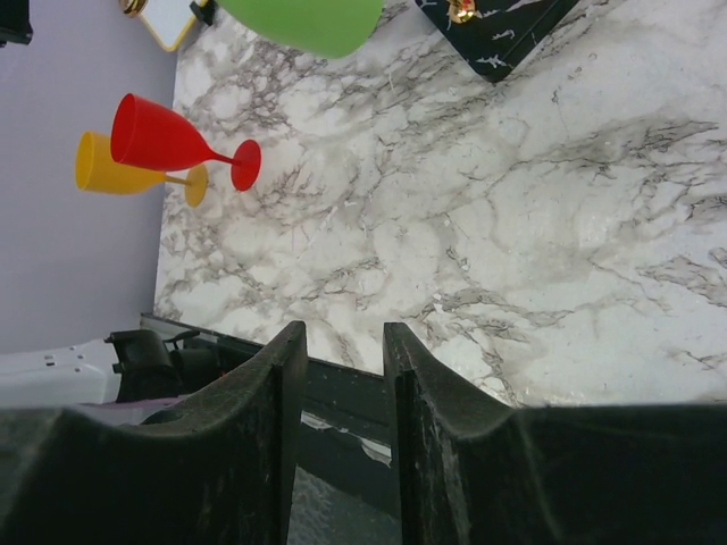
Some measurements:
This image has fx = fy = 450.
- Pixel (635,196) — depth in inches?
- about 12.0 inches
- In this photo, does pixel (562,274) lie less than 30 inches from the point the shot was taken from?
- yes
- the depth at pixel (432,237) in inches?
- about 16.4 inches
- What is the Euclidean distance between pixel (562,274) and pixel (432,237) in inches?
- about 4.9 inches
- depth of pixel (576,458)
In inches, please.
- about 1.3 inches
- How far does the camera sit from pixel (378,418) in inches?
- about 17.4 inches
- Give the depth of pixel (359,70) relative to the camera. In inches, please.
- about 19.6 inches
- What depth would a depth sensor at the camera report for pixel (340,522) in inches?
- about 18.3 inches
